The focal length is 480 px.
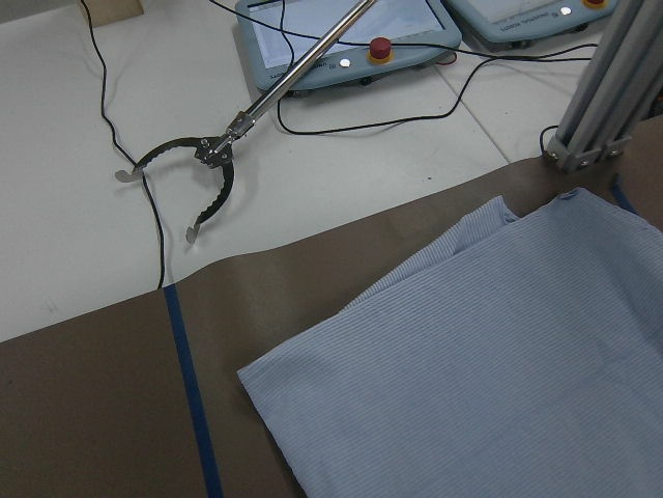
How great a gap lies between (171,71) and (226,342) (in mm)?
514

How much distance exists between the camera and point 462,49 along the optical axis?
0.708 meters

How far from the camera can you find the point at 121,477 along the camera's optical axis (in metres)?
0.335

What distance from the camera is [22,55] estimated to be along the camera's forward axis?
0.770 m

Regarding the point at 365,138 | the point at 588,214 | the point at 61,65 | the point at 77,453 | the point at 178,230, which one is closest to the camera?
the point at 77,453

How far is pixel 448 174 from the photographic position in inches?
23.37

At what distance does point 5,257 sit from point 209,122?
0.301m

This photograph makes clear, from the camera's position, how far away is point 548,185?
0.441 meters

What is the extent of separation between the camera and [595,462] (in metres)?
0.322

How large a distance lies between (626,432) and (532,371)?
7.0cm

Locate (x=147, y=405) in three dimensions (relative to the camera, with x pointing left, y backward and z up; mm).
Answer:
(138, -360, -115)

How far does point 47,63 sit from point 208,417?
67.9 centimetres

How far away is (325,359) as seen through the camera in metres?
0.370

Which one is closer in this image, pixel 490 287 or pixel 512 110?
pixel 490 287

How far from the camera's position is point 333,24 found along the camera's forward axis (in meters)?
0.705

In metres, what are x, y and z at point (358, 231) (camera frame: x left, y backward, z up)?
(-0.024, -0.429, 0.018)

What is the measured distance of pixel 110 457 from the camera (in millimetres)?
343

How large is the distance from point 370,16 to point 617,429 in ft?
2.019

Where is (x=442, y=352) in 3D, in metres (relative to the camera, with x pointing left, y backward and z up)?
(-0.084, -0.368, -0.076)

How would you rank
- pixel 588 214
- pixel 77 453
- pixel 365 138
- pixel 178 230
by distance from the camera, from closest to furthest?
1. pixel 77 453
2. pixel 588 214
3. pixel 178 230
4. pixel 365 138

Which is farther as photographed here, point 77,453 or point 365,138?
point 365,138

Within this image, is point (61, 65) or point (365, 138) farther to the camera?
point (61, 65)

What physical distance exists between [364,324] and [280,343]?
2.68 inches
